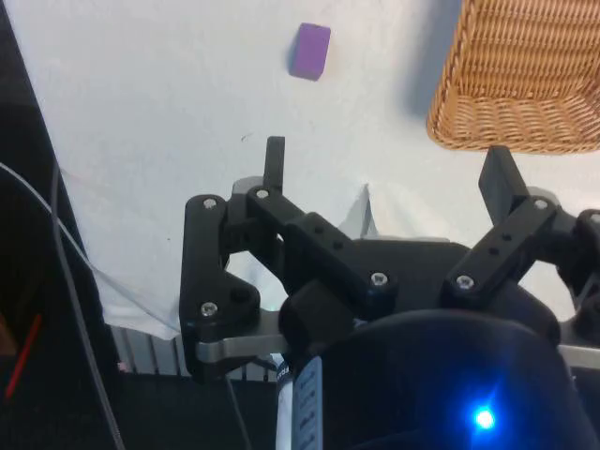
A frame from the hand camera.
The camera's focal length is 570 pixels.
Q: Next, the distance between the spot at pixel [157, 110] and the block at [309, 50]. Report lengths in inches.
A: Estimated: 7.4 in.
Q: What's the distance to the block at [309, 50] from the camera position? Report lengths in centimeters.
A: 54.0 cm from the camera.
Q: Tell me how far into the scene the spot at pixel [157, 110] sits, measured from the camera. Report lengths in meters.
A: Roughly 0.622 m.
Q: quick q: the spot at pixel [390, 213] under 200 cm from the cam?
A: yep
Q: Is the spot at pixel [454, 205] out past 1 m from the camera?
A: nope
